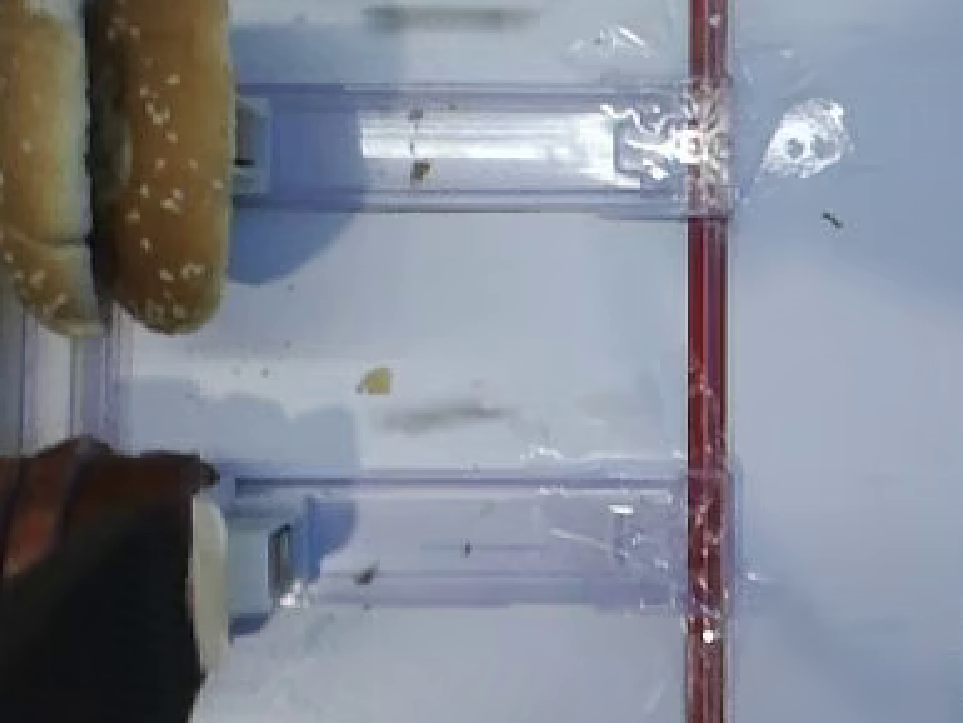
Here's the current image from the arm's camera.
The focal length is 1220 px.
Compared with the fingertips, the long red strip at (706,246) sits off to the side by 0.034 metres right.
The remaining forward travel before the fingers are even with the long red strip at (706,246) is 0.214 metres.
